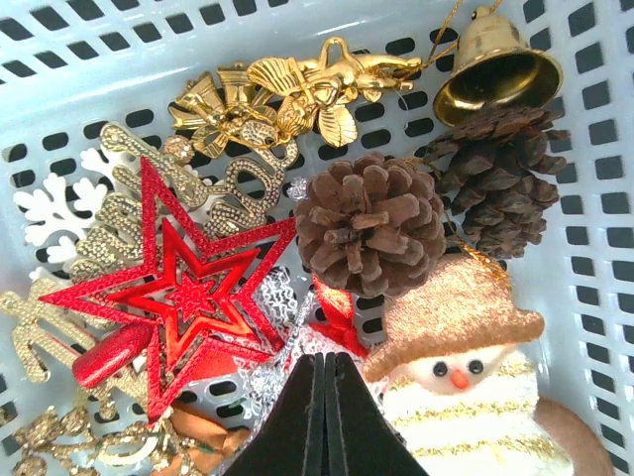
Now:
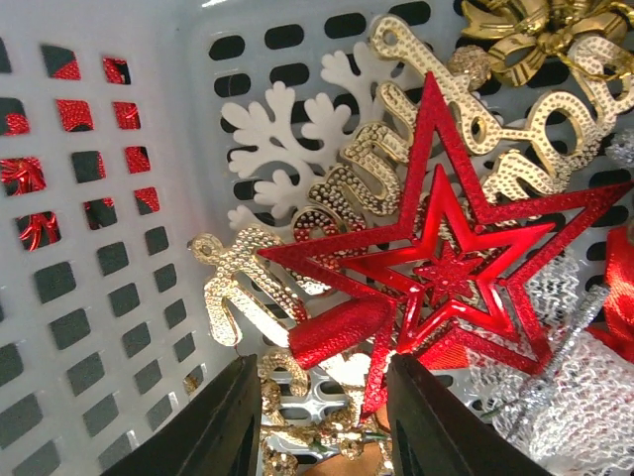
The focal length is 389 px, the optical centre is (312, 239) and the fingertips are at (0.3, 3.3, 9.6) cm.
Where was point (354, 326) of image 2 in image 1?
[125, 346]
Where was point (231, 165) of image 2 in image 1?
[26, 237]
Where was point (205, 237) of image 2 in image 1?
[7, 294]
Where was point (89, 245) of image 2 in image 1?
out of view
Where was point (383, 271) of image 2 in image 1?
[141, 300]
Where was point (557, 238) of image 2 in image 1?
[265, 259]
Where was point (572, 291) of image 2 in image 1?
[291, 297]
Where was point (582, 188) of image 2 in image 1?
[274, 221]
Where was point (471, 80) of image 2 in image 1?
[177, 158]
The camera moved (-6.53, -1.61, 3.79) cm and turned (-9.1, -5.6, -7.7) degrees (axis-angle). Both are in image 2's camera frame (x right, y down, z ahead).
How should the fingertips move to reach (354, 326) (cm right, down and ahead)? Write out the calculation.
Same point in image 1: (125, 346)
Lens distortion: small
With the camera's turn undone = (125, 346) rotated by (9.1, 5.6, 7.7) degrees = (166, 257)
Parallax in x = 166 - 354 = -188 px
Pixels from centre = 166 - 312 = -146 px
Depth = (focal length * move right - pixels from centre * move ahead) / parallax = (389 * (-6.53) - (-146) * 3.79) / (-188) = (-2540.17 - (-553.34)) / (-188) = -1986.83 / (-188) = 10.6 cm
Right of the camera = (x - centre x) * depth / focal length = (354 - 312) * 10.6 / 389 = 1.1 cm
Down from the camera = (y - centre y) * depth / focal length = (326 - 239) * 10.6 / 389 = 2.4 cm
Offset = (right, down, depth) - fingertips = (1.1, 2.4, 10.6) - (0.3, 3.3, 9.6) = (0.8, -0.9, 1.0) cm
Between the fingers? maybe
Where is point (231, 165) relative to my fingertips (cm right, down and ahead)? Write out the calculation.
Same point in image 1: (26, 237)
Lens distortion: small
With the camera's turn undone = (26, 237) rotated by (9.1, 5.6, 7.7) degrees = (82, 142)
Parallax in x = 82 - 231 = -149 px
Pixels from centre = 82 - 312 = -230 px
Depth = (focal length * move right - pixels from centre * move ahead) / parallax = (389 * (-6.53) - (-230) * 3.79) / (-149) = (-2540.17 - (-871.7)) / (-149) = -1668.47 / (-149) = 11.2 cm
Right of the camera = (x - centre x) * depth / focal length = (231 - 312) * 11.2 / 389 = -2.3 cm
Down from the camera = (y - centre y) * depth / focal length = (165 - 239) * 11.2 / 389 = -2.1 cm
Offset = (right, down, depth) - fingertips = (-2.3, -2.1, 11.2) - (0.3, 3.3, 9.6) = (-2.6, -5.4, 1.6) cm
Between the fingers? no
